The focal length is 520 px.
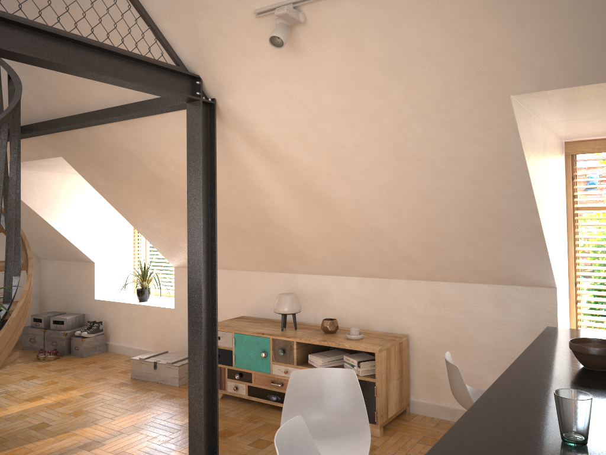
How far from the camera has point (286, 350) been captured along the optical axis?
14.0ft

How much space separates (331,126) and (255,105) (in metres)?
0.51

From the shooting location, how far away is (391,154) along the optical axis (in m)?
3.26

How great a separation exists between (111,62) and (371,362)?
2.74 metres

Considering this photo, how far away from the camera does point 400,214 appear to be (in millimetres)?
3690

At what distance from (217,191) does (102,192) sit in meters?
1.45

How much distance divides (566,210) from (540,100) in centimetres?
180

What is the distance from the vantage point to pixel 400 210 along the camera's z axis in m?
3.66

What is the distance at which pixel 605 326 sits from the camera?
13.2 ft

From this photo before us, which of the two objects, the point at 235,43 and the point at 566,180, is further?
the point at 566,180

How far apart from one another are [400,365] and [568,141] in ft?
7.37

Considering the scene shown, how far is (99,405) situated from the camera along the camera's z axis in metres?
4.55

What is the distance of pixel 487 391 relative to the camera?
6.59 feet

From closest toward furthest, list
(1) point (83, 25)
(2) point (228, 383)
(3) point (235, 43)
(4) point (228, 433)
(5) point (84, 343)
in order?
1. (3) point (235, 43)
2. (1) point (83, 25)
3. (4) point (228, 433)
4. (2) point (228, 383)
5. (5) point (84, 343)

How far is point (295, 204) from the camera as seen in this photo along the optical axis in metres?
4.05

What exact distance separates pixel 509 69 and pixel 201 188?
6.19 ft

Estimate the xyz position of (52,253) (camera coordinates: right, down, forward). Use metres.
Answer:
(-3.33, 0.64, 6.98)

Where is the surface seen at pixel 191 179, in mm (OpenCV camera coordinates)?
(-713, -166, 3353)

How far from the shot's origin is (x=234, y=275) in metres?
5.38

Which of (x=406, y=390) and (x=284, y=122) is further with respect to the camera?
(x=406, y=390)

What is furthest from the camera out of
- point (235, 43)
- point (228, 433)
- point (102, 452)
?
point (228, 433)

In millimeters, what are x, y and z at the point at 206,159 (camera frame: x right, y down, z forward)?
(-628, -301, 3426)
